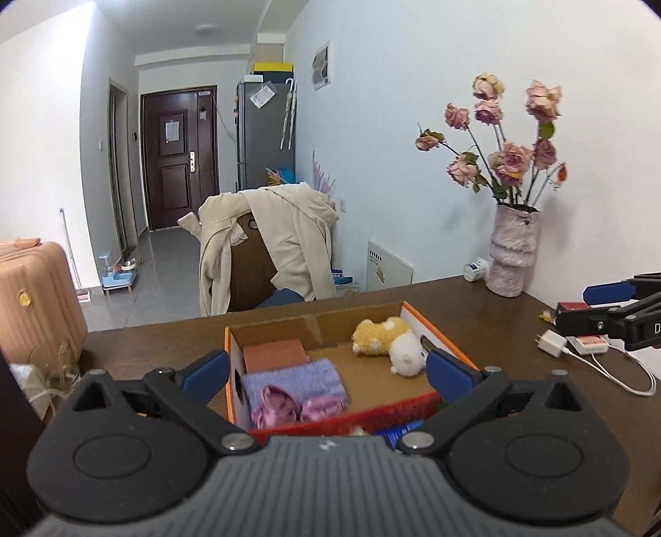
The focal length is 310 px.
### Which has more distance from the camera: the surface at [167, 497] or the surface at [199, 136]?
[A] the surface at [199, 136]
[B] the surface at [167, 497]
[A] the surface at [199, 136]

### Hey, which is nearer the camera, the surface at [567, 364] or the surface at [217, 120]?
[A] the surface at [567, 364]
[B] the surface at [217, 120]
[A] the surface at [567, 364]

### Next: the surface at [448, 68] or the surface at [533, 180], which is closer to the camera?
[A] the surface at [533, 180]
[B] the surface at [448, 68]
[A] the surface at [533, 180]

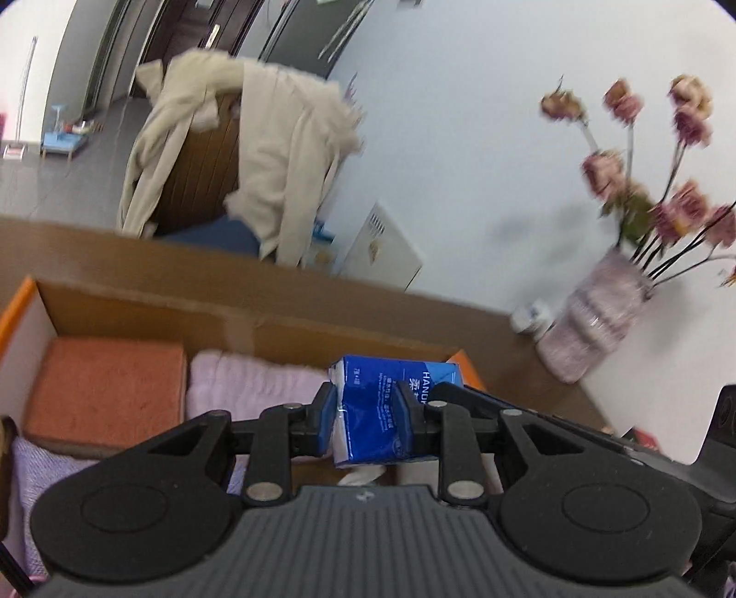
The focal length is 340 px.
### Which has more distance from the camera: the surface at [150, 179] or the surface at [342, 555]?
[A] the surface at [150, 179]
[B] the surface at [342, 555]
[A] the surface at [150, 179]

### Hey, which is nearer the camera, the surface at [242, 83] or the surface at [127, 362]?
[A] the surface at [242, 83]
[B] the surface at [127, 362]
[B] the surface at [127, 362]

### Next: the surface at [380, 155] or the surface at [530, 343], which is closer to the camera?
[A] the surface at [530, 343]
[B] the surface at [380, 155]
[A] the surface at [530, 343]

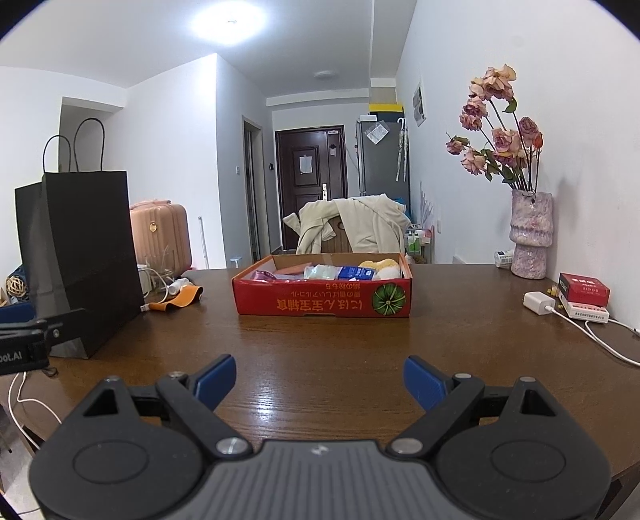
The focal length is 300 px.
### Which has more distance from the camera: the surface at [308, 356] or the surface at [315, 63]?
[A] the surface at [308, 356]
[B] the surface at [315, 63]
[B] the surface at [315, 63]

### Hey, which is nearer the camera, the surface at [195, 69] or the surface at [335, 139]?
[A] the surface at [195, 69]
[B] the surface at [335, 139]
[A] the surface at [195, 69]

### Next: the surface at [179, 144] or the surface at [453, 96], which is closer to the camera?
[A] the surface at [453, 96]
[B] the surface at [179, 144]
[A] the surface at [453, 96]

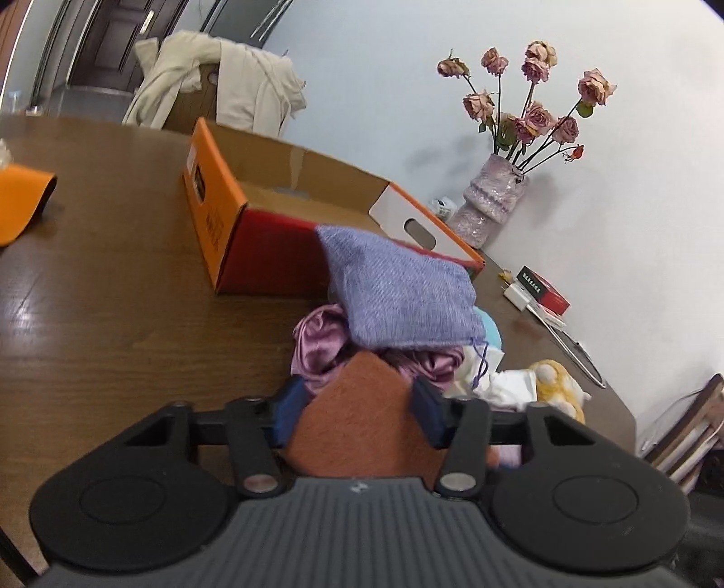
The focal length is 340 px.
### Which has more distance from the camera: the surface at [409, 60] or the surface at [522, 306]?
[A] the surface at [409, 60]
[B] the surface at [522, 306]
[A] the surface at [409, 60]

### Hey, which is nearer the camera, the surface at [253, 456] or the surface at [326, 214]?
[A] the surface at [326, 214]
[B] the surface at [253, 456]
[B] the surface at [253, 456]

